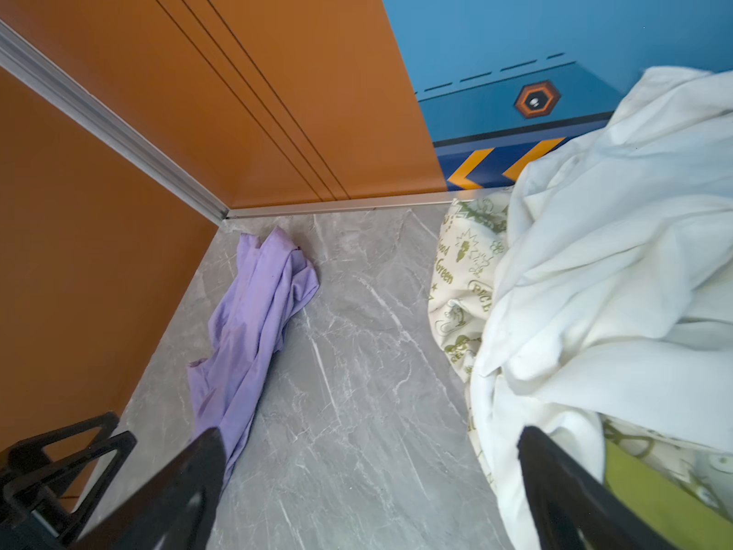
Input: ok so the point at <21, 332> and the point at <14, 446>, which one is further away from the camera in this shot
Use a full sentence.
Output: Between the point at <21, 332> and the point at <14, 446>, the greater distance from the camera belongs to the point at <21, 332>.
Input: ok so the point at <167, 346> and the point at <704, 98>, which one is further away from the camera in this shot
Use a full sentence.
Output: Between the point at <167, 346> and the point at <704, 98>, the greater distance from the camera belongs to the point at <167, 346>.
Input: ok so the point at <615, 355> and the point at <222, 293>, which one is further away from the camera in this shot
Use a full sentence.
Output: Between the point at <615, 355> and the point at <222, 293>, the greater distance from the camera belongs to the point at <222, 293>.
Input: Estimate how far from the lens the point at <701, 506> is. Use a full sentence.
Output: The depth of the point at <701, 506> is 18.0 cm.
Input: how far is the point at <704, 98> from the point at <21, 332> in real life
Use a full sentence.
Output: In the real scene, the point at <21, 332> and the point at <704, 98> are separated by 96.6 cm, point to point.
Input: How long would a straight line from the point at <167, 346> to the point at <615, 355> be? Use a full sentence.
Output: The straight-line distance between the point at <167, 346> and the point at <615, 355> is 73.7 cm.
